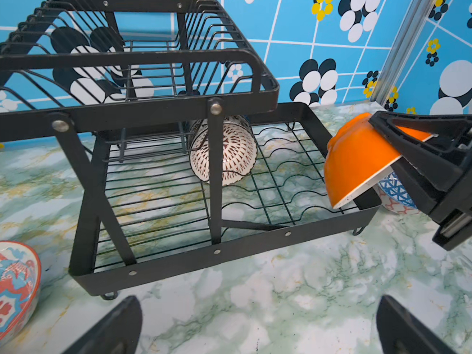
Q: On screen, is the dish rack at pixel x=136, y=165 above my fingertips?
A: Yes
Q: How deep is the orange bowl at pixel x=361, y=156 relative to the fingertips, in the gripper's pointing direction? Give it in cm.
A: 12.7 cm
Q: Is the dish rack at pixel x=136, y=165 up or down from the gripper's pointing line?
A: Down
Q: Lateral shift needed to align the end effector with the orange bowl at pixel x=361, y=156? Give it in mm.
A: Right by 91 mm
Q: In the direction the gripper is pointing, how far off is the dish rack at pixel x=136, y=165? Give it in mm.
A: 355 mm
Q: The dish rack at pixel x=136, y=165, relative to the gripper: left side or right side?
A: Left
